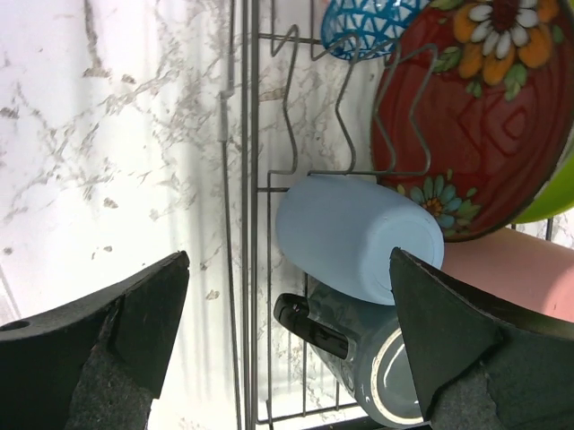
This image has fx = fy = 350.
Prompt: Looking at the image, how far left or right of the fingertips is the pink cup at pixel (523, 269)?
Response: right: 13.0 centimeters

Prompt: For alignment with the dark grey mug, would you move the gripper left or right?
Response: right

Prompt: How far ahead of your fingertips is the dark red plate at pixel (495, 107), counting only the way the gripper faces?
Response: 9.3 centimeters

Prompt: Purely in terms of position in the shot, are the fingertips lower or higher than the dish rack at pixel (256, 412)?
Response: higher

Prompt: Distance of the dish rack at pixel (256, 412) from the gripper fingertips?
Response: 22.3 centimeters

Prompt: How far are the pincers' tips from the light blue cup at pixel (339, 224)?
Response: 5.2 centimeters

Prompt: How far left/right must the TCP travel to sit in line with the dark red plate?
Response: right: 11.8 centimeters

